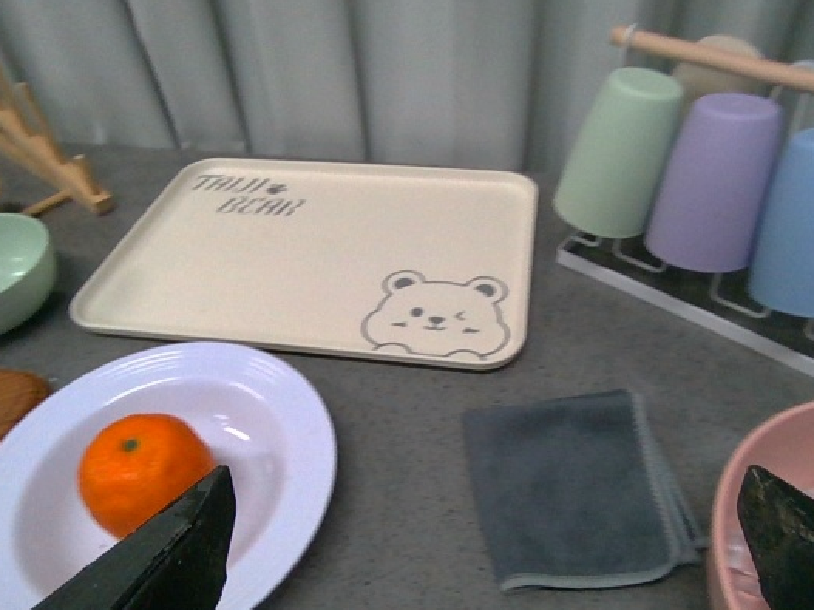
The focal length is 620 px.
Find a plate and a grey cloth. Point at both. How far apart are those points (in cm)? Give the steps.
Plate: at (27, 533), depth ≈ 35.3 cm
Grey cloth: at (579, 499), depth ≈ 37.2 cm
Gap across the image ≈ 32.5 cm
Depth gap = 37.2 - 35.3 = 1.9 cm
Distance = sqrt(gap across the image^2 + depth gap^2) = sqrt(32.5^2 + 1.9^2) = 32.6 cm
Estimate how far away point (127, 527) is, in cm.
33.5
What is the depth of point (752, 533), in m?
0.10
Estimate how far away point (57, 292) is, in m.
0.55
